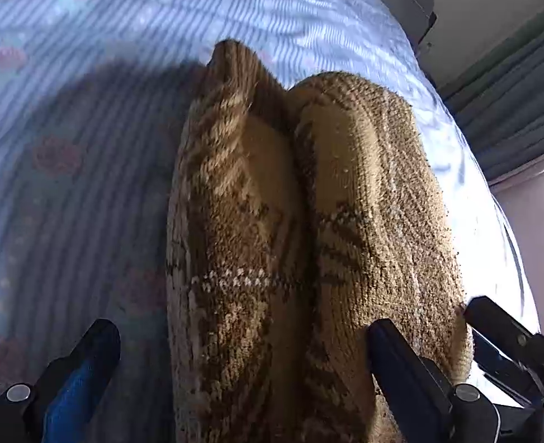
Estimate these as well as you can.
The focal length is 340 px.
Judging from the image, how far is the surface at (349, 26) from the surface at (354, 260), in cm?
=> It comes to 65.5 cm.
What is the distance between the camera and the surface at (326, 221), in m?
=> Depth: 0.131 m.
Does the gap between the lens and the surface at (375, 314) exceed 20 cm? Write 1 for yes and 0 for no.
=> 0
